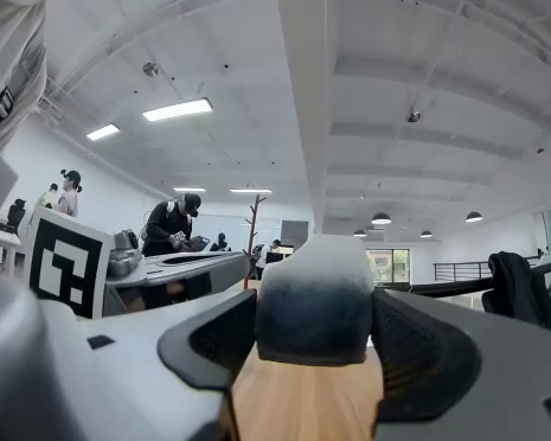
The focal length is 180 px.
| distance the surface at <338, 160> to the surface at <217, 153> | 324 centimeters. |
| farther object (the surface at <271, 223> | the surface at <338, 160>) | The surface at <271, 223>. |
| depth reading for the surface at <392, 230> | 619 centimeters. |
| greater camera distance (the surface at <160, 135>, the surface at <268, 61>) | The surface at <160, 135>. |
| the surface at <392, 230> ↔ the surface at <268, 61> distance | 691 centimeters. |
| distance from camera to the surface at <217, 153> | 474 centimeters. |
